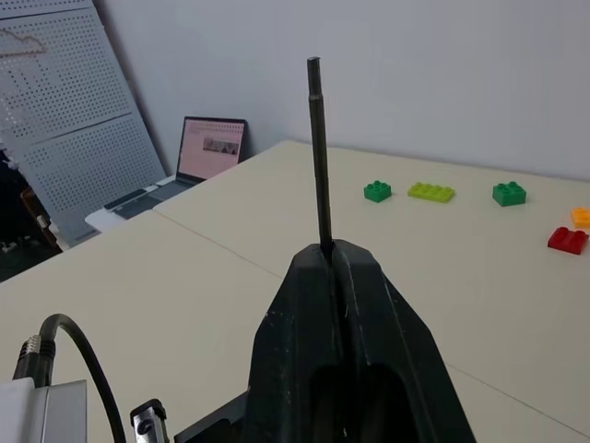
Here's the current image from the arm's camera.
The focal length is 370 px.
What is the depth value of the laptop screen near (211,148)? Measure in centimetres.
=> About 110.0 centimetres from the camera.
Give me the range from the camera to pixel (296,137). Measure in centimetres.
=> 90.4 centimetres from the camera.
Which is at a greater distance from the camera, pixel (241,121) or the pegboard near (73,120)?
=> The pegboard near (73,120) is more distant.
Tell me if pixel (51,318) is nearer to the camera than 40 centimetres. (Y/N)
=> Y
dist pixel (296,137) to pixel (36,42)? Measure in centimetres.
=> 94.6 centimetres or so.
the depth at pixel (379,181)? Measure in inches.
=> Roughly 23.5 inches.
